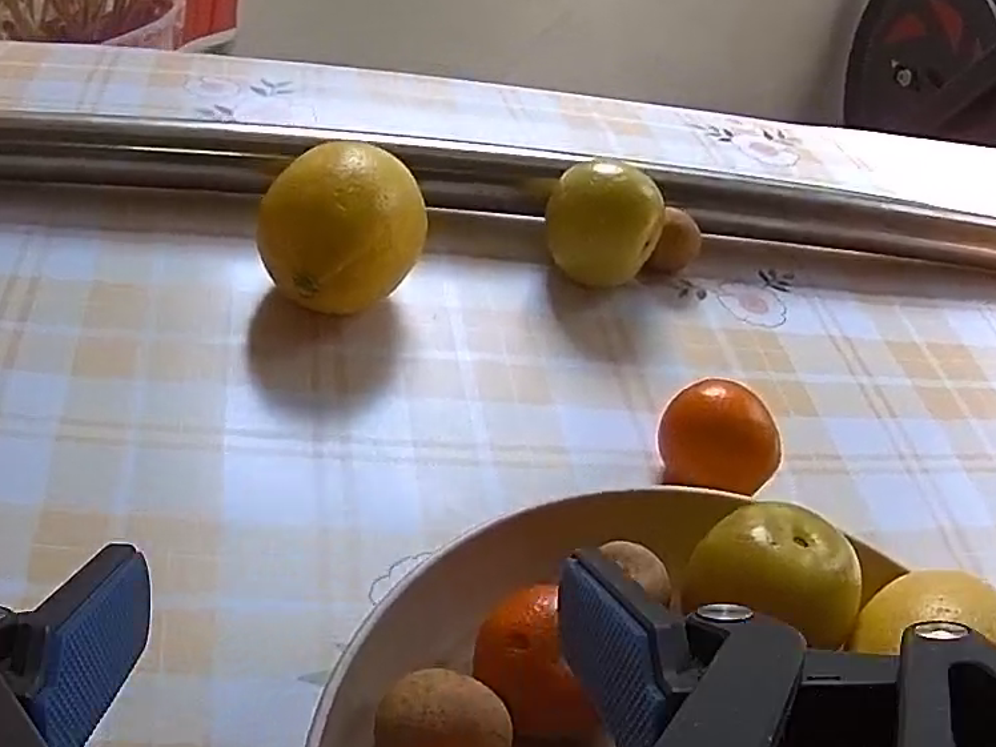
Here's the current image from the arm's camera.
> Quick one: is the lemon located at (341, 220) under 0.03 metres wide? Return a boolean.
False
> Which is nearest the camera out of the exercise bike located at (984, 28) and the lemon located at (341, 220)?
The lemon.
> Compute the depth of the orange located at (518, 641) in camera coordinates.
0.21 metres.
